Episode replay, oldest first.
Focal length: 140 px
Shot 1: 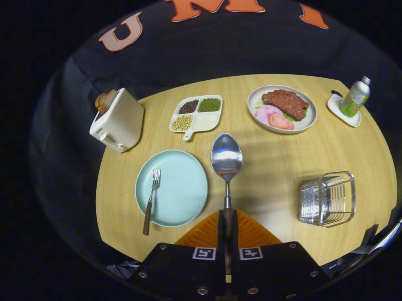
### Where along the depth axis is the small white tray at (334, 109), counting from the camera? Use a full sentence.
The small white tray at (334, 109) appears at a camera distance of 26.4 cm.

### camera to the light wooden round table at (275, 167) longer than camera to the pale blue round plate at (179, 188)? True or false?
False.

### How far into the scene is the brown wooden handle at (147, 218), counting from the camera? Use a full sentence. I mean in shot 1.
The camera is separated from the brown wooden handle at (147, 218) by 26.6 cm.

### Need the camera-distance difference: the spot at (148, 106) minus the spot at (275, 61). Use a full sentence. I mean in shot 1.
The extra depth of the spot at (148, 106) over the spot at (275, 61) is 18.6 cm.

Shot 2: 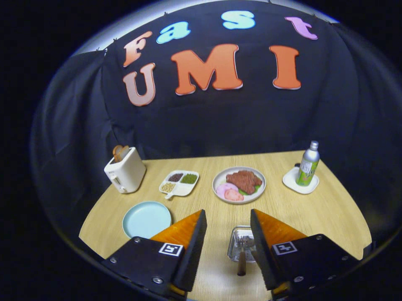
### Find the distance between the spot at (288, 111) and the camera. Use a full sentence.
From the viewpoint of this photo, the spot at (288, 111) is 58.7 cm away.

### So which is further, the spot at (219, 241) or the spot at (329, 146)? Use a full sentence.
As for the spot at (219, 241) and the spot at (329, 146), the farther away is the spot at (329, 146).

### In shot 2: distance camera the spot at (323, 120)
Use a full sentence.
The distance between the lens and the spot at (323, 120) is 53.2 cm.

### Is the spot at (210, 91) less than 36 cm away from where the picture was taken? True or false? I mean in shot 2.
False.

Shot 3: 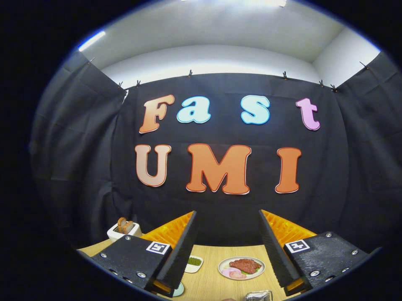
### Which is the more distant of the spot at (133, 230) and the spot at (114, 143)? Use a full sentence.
Between the spot at (133, 230) and the spot at (114, 143), the one lying at greater depth is the spot at (114, 143).

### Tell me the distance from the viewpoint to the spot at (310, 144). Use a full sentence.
The camera is separated from the spot at (310, 144) by 65.3 cm.

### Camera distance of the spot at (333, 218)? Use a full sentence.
As far as I can tell, the spot at (333, 218) is 50.0 cm from the camera.

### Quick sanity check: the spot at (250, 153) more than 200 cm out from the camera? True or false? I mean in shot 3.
False.

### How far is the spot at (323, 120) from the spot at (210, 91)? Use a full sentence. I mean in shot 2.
A straight line from the spot at (323, 120) to the spot at (210, 91) would be 66.9 cm long.

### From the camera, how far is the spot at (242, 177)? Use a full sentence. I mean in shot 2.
Relative to the camera, the spot at (242, 177) sits at a depth of 51.0 cm.

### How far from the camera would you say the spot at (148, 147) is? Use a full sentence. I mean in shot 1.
The picture puts the spot at (148, 147) at a depth of 44.1 cm.

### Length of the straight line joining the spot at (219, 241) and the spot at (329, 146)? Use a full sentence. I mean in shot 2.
The vector from the spot at (219, 241) to the spot at (329, 146) has a length of 88.8 cm.

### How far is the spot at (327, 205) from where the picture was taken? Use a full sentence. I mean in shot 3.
Relative to the camera, the spot at (327, 205) sits at a depth of 54.4 cm.

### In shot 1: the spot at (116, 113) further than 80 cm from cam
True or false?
False.

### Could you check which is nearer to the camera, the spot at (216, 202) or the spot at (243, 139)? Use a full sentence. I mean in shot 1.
The spot at (216, 202) and the spot at (243, 139) differ in depth, and the closer of them is the spot at (216, 202).

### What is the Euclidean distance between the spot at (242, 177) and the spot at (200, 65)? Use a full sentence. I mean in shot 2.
The spot at (200, 65) lies at a distance from the spot at (242, 177) of about 65.4 cm.

